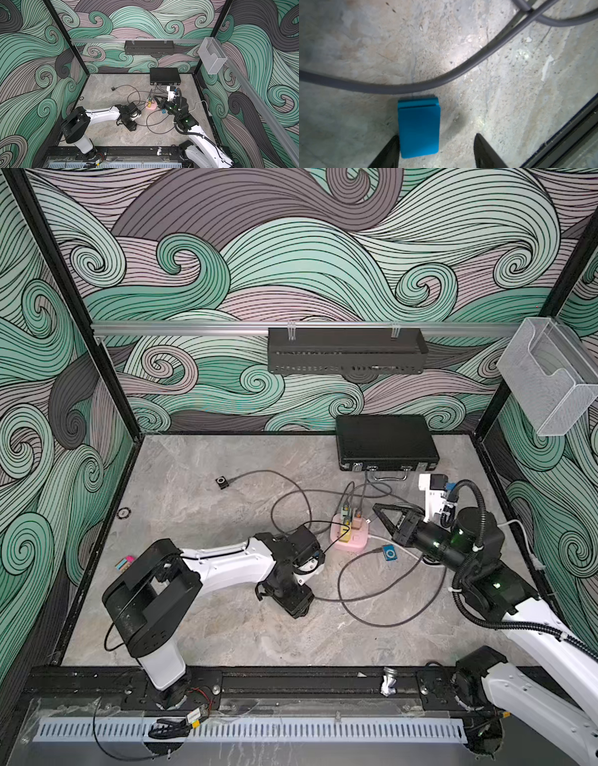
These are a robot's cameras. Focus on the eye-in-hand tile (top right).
lateral correction for the blue player @ (418, 127): left
the blue player @ (418, 127) offset above or below gripper aim (wrist camera) (m; positive means down): -0.016
sensor-to-blue player @ (418, 127) distance (m): 0.084
